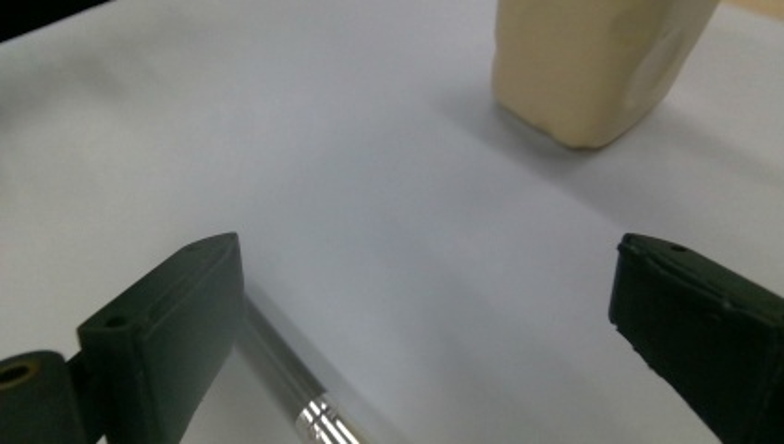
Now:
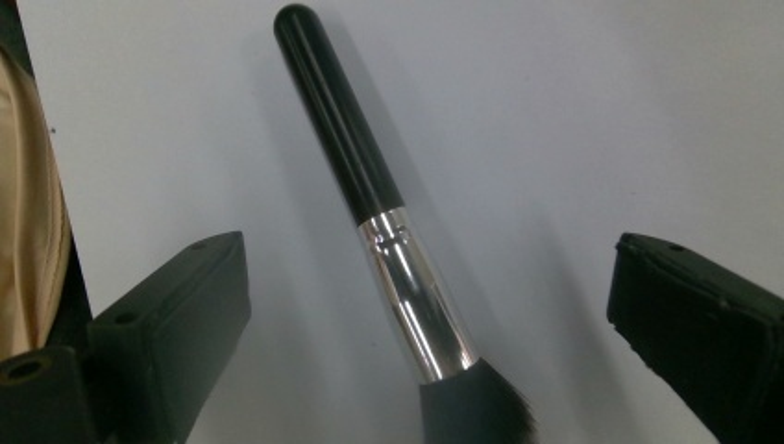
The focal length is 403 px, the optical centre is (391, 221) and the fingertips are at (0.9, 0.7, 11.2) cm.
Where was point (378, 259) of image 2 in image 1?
[315, 443]
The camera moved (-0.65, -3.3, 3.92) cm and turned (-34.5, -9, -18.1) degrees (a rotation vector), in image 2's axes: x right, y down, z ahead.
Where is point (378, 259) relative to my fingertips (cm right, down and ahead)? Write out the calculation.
In image 1: (315, 443)
Lens distortion: small
Corrected for the turn = (315, 443) rotated by (34.5, 9, 18.1) degrees = (364, 163)
Shift in y = 163 - 259 = -96 px
Pixels from centre = 163 - 221 = -58 px
Depth = (focal length * move down - pixels from centre * move ahead) / shift = (403 * (-3.3) - (-58) * 3.92) / (-96) = (-1329.9 - (-227.36)) / (-96) = -1102.54 / (-96) = 11.5 cm
Right of the camera = (x - centre x) * depth / focal length = (378 - 391) * 11.5 / 403 = -0.4 cm
Down from the camera = (y - centre y) * depth / focal length = (259 - 221) * 11.5 / 403 = 1.1 cm
From the fingertips = (right, down, depth) - fingertips = (-0.4, 1.1, 11.5) - (0.9, 0.7, 11.2) = (-1.3, 0.4, 0.3) cm
If I closed now, would that point be between the fingertips? yes
